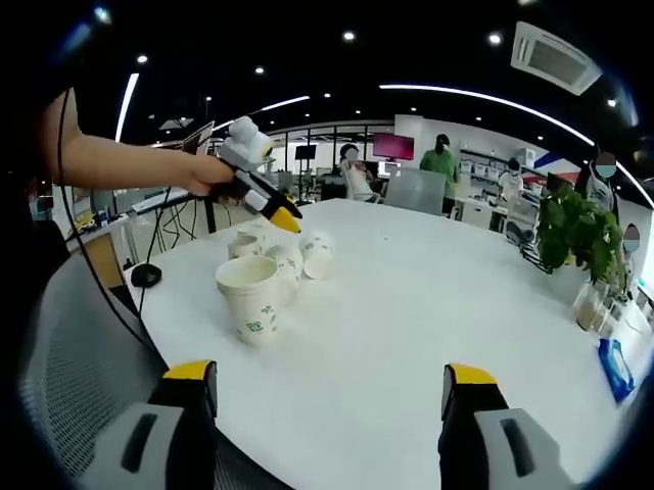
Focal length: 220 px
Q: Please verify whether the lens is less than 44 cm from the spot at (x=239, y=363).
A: yes
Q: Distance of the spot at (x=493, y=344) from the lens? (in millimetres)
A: The camera is 196 mm from the spot at (x=493, y=344).
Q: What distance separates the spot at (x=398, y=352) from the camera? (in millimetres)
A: Depth: 207 mm.
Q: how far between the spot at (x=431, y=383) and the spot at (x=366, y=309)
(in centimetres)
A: About 12.9 cm, straight-line.
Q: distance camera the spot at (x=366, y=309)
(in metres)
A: Its depth is about 0.270 m.
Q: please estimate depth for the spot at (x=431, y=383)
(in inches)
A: Around 6.6 in.
